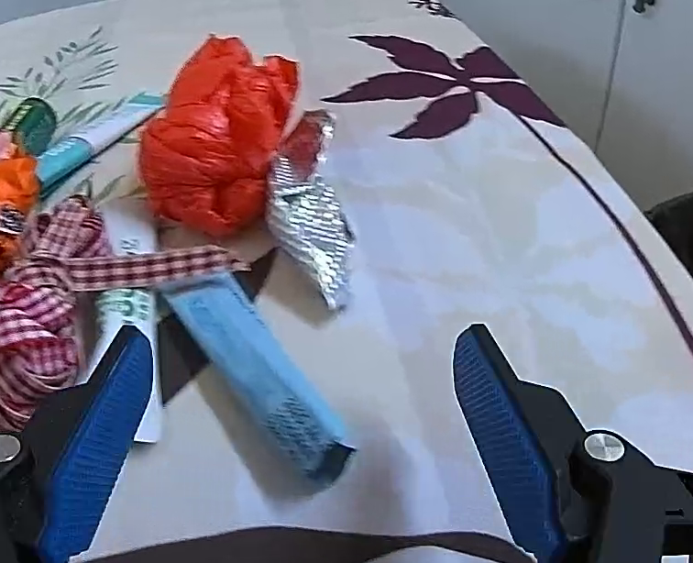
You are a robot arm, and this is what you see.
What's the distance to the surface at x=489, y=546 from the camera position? 11.7 cm
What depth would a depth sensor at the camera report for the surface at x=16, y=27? 37.5 cm
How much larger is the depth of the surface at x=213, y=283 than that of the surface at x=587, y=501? 9.3 cm
